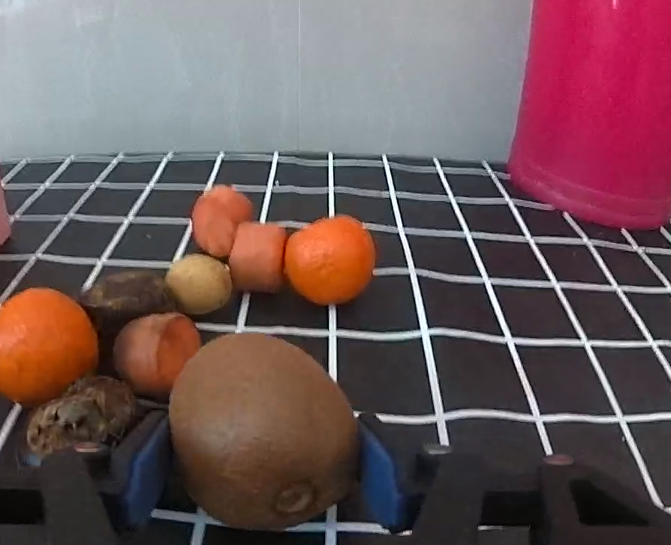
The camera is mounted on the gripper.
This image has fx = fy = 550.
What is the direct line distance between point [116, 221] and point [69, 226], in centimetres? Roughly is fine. 3 centimeters
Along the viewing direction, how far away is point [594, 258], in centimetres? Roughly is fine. 30 centimeters
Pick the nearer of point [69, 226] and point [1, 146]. Point [69, 226]
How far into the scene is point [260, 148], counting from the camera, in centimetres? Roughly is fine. 44 centimeters
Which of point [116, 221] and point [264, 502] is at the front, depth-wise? Point [264, 502]
